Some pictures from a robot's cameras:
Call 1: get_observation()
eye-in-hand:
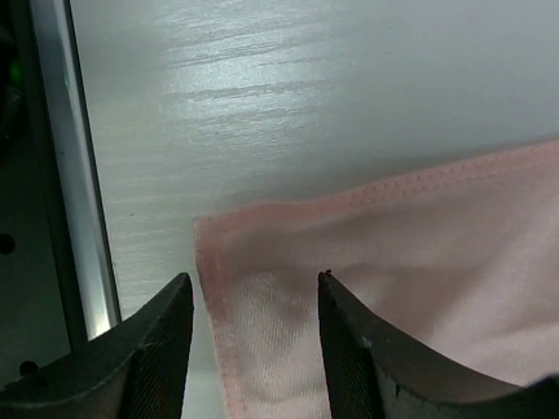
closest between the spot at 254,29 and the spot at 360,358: spot at 360,358
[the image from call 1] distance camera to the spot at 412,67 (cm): 15.2
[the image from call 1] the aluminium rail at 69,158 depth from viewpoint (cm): 15.3
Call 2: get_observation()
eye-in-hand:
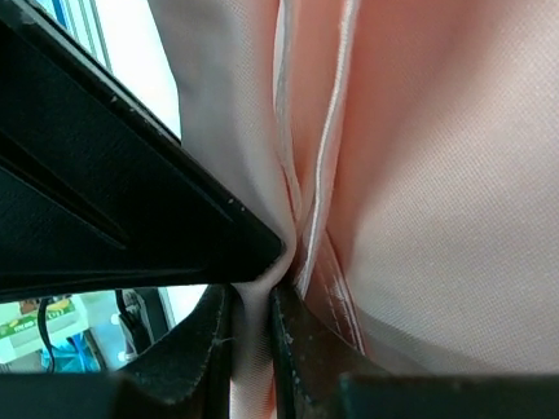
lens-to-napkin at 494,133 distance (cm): 8.2
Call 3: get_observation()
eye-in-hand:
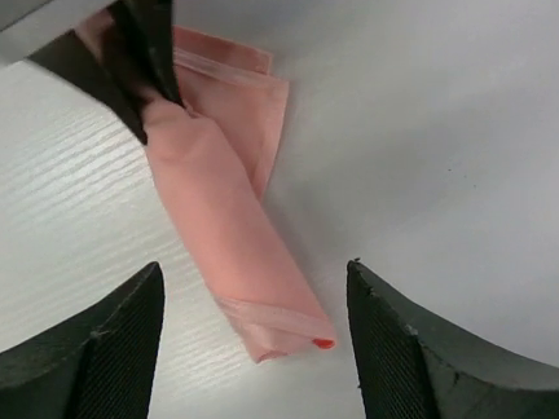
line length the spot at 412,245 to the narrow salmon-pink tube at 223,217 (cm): 9.1
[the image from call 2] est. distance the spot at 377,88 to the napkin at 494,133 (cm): 3.9
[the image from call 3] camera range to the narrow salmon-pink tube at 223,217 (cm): 22.2
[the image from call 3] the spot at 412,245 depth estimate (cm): 24.2
